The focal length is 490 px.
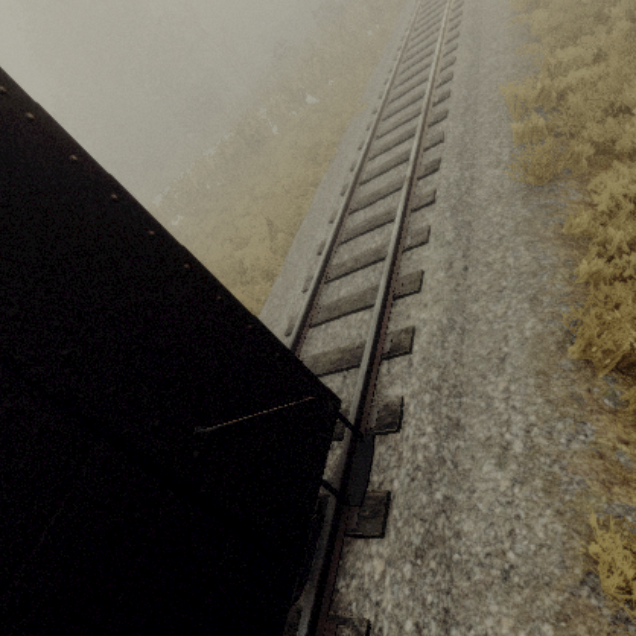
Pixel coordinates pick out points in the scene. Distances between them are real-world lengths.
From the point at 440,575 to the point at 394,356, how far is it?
240cm

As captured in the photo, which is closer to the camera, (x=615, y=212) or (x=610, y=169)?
(x=615, y=212)

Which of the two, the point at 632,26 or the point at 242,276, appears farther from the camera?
the point at 242,276

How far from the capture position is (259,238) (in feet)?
41.9

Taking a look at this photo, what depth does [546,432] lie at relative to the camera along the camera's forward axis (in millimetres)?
4497

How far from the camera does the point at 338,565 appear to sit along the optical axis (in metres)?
4.64

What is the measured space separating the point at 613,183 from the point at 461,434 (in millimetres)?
3538

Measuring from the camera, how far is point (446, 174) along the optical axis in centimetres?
828

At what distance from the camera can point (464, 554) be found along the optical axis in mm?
4247

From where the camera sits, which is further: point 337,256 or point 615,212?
point 337,256

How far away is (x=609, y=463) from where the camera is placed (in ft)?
13.8

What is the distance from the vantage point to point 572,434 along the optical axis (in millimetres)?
4411

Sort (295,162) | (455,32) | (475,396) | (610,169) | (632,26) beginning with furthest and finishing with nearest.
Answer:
(295,162)
(455,32)
(632,26)
(610,169)
(475,396)

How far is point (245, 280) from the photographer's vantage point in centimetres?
1208

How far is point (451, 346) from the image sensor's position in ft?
18.8

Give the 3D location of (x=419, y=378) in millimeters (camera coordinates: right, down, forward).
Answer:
(1093, 622, 5583)

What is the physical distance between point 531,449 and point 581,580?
1.00 meters

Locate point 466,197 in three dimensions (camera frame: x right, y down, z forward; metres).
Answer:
(2.29, -1.93, 7.61)

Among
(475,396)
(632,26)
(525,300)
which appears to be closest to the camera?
(475,396)

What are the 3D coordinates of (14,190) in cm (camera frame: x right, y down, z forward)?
(-169, -71, 252)

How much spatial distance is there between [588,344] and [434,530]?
216 cm
